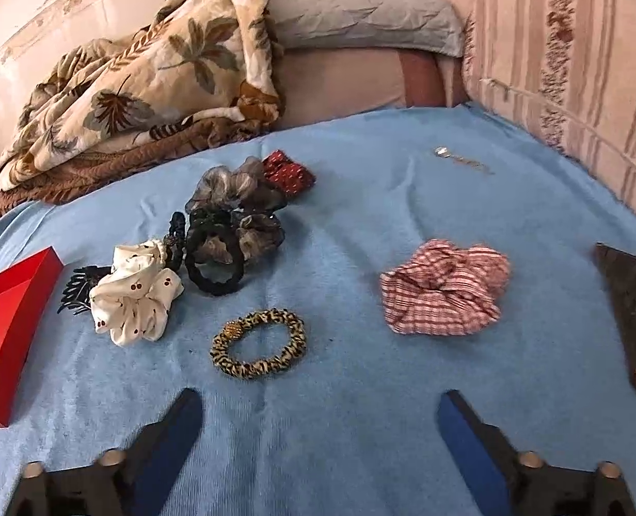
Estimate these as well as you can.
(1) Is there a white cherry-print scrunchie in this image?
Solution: Yes.
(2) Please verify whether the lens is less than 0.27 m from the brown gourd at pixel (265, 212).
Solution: No brown gourd in view.
